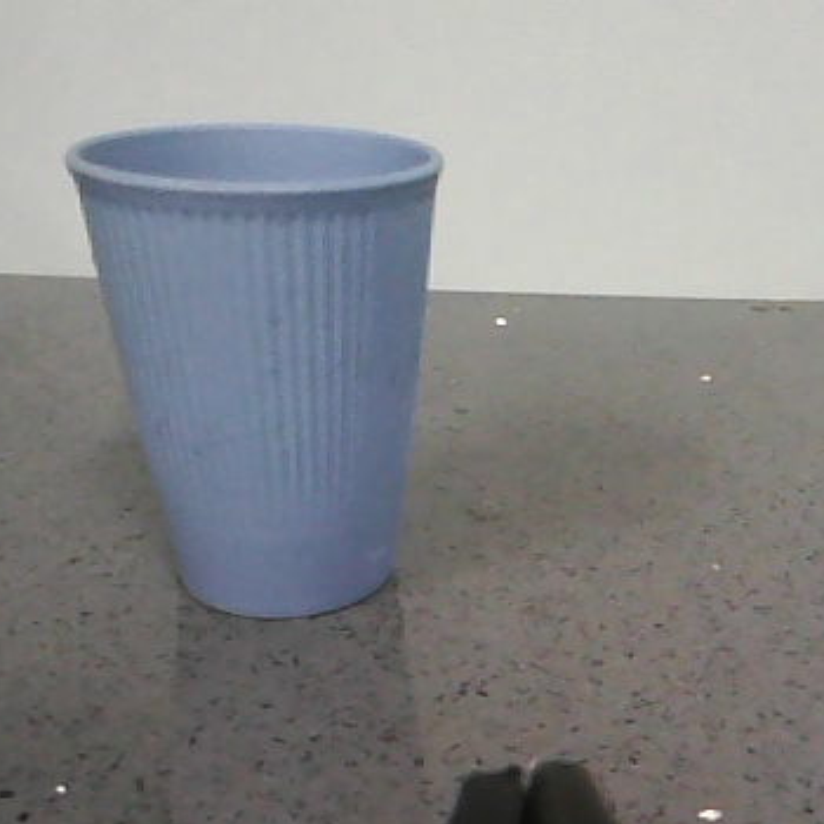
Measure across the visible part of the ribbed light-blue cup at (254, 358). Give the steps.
True span ~ 12.7 cm
Edges: (254, 125), (254, 618)
Span in pixels = 618 - 125 = 493 px
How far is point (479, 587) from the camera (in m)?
0.307
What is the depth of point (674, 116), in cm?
53.4
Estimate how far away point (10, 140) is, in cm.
52.7
